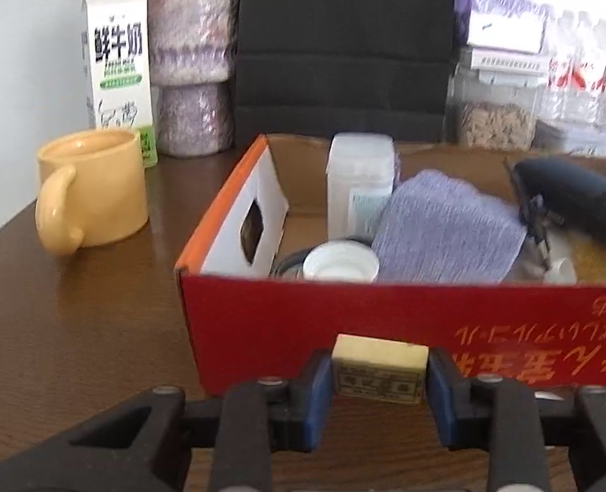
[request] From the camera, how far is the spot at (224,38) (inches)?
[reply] approximately 21.4 in
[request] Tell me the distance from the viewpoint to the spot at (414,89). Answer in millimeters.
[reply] approximately 540 mm
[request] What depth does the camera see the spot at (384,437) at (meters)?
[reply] approximately 0.204 m
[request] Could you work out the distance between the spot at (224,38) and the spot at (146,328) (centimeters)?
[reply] approximately 39.7 cm
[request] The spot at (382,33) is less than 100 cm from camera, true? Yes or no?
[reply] yes
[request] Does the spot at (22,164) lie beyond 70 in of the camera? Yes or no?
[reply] no
